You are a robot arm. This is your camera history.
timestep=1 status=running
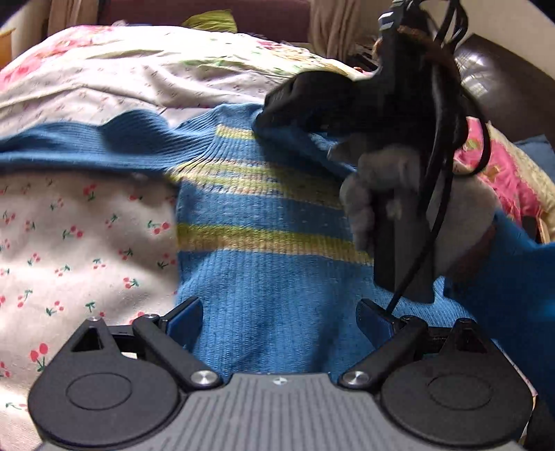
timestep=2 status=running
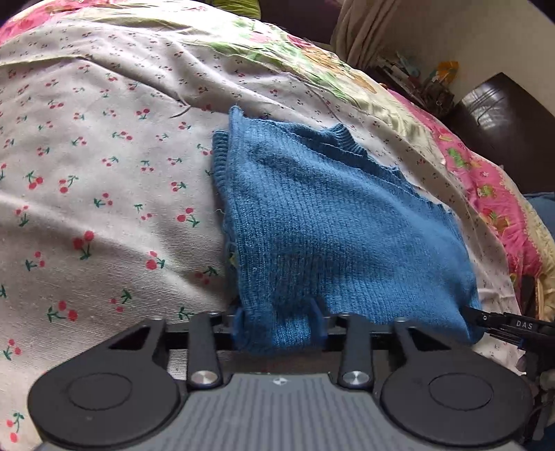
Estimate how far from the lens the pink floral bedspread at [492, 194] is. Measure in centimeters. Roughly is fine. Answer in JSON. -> {"answer_cm": 62}
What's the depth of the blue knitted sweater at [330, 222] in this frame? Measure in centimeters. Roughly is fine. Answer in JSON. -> {"answer_cm": 19}
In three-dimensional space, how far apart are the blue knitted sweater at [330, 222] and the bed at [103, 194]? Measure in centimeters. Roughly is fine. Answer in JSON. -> {"answer_cm": 16}
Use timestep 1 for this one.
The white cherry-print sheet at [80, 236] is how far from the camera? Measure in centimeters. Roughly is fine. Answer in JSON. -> {"answer_cm": 17}
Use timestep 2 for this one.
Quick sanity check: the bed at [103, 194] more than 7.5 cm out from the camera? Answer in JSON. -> {"answer": true}
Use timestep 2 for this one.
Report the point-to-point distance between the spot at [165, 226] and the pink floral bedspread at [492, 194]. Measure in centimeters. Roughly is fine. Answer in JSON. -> {"answer_cm": 90}
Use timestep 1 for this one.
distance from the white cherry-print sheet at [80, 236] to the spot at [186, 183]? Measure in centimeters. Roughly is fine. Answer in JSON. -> {"answer_cm": 10}
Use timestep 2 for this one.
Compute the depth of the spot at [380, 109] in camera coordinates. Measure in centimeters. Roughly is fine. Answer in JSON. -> {"answer_cm": 54}
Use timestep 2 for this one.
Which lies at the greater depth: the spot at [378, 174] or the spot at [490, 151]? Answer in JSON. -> {"answer": "spot at [490, 151]"}
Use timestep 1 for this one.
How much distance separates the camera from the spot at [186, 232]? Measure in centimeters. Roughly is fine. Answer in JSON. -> {"answer_cm": 19}
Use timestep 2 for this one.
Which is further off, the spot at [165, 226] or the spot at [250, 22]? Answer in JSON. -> {"answer": "spot at [250, 22]"}
